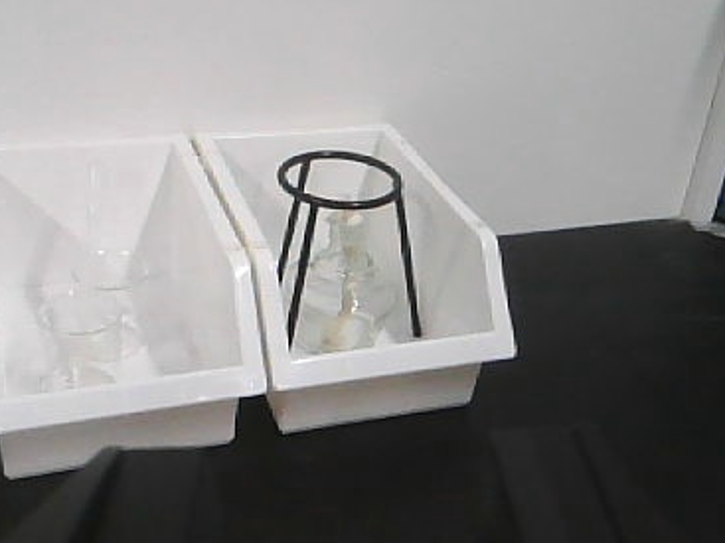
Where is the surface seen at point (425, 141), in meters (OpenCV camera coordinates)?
(0.053, -0.107, 0.798)

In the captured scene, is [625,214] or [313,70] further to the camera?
[625,214]

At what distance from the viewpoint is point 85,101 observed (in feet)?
2.24

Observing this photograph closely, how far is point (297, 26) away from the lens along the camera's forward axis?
2.326 feet

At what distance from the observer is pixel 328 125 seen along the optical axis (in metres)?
0.76

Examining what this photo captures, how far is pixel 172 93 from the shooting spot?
2.301ft

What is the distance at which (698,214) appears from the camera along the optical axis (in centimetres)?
92.6

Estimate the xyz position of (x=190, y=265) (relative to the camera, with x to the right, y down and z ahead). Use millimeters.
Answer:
(-113, -4, 638)

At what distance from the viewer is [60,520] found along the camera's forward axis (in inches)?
3.75

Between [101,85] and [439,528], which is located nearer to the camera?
[439,528]

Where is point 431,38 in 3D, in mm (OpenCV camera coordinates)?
(54, -181, 752)

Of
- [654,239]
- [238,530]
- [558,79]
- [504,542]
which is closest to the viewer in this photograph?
[504,542]

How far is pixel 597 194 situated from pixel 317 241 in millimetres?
346

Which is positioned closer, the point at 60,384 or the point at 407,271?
the point at 60,384

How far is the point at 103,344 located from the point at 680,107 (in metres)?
0.55

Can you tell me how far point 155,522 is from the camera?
99 mm

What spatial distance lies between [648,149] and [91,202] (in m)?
0.50

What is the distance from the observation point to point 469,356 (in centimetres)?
60.1

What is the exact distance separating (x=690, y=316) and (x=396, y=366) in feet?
1.02

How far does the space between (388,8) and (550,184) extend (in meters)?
0.24

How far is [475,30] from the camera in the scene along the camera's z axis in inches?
30.02

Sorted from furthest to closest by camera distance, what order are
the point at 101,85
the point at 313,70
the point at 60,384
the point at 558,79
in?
the point at 558,79 → the point at 313,70 → the point at 101,85 → the point at 60,384

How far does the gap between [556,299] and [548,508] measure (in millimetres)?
700
